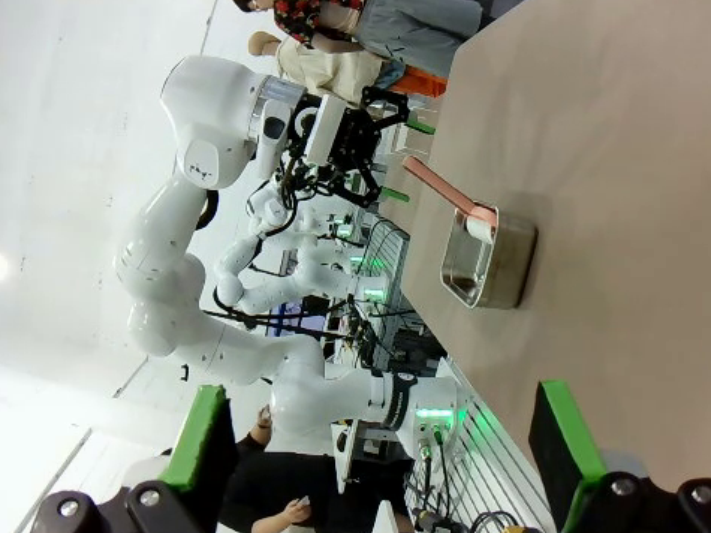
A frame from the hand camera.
If you measured from the camera, how much farther would the spot at (451,147) be than the spot at (666,406)? Use cm. 74.9cm
Need depth of the spot at (494,261) from the camera. Use cm. 59.8cm
Please report the distance between the lens and the spot at (470,11). Use cm. 227.7cm
What's the range from the camera to the spot at (563,151)? Use cm. 58.7cm
Which sits further from the lens, the spot at (696,343) or the spot at (446,431)? the spot at (446,431)
Not the pixel distance, the real one: how far is the spot at (470,11) from the spot at (666,406)? Use cm. 234.5cm
distance the spot at (451,147) and the spot at (446,431)
Use cm. 60.0cm
